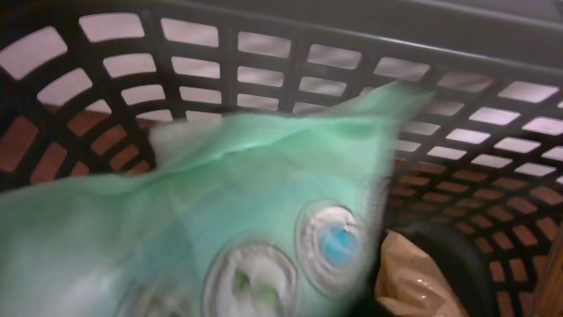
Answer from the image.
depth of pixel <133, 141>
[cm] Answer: Roughly 20.3 cm.
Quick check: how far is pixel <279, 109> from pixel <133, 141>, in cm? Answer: Approximately 10.8 cm.
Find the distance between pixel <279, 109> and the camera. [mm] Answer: Pixel <279, 109> sits about 184 mm away.
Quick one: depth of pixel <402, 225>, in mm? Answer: I'd say 319 mm.
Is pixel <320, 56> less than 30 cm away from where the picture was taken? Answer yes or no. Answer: yes
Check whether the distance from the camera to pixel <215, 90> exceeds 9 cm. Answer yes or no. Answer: yes
